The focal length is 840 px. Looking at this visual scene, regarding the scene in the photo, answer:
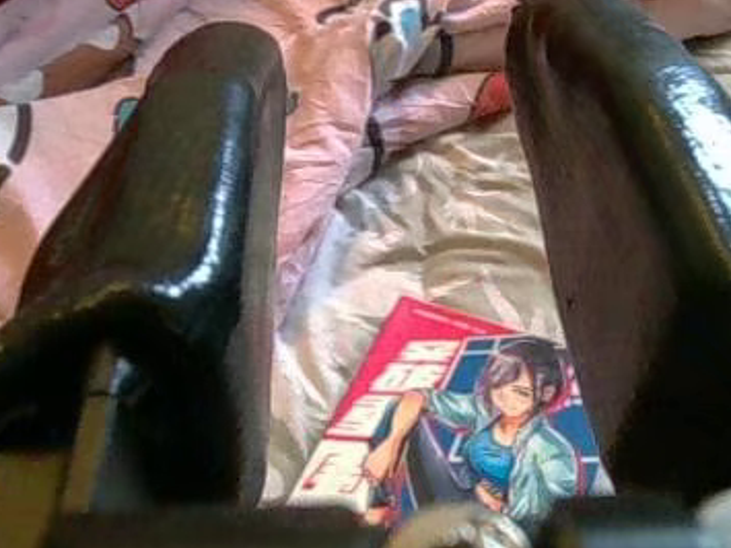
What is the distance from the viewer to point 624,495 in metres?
0.063

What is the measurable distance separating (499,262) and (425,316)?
0.232 feet

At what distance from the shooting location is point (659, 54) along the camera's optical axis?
2.94 inches

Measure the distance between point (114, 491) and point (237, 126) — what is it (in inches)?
1.29

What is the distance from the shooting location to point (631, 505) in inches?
2.42

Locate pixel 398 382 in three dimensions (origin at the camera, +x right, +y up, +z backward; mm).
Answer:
(18, -62, -480)

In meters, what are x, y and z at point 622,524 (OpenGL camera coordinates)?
(0.018, -0.018, -0.059)

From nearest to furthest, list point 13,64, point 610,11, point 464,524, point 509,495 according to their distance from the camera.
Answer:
point 464,524 → point 610,11 → point 509,495 → point 13,64

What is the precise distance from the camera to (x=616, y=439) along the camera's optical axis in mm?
85

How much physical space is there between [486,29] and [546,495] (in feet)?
1.186

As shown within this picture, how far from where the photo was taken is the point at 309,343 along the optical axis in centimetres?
50.6

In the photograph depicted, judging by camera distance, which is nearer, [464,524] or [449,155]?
[464,524]

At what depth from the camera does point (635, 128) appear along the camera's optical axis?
6.8 cm

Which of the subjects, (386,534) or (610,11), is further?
(610,11)

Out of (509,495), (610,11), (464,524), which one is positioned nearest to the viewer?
(464,524)

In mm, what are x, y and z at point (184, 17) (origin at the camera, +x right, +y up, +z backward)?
(-165, 231, -733)

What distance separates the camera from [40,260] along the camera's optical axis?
3.13 inches

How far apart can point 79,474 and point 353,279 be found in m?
0.477

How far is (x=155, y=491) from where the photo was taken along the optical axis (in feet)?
0.262

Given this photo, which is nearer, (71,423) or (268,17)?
(71,423)

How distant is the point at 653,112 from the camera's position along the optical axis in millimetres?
68

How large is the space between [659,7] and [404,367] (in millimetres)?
385

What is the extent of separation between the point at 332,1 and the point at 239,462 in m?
0.697
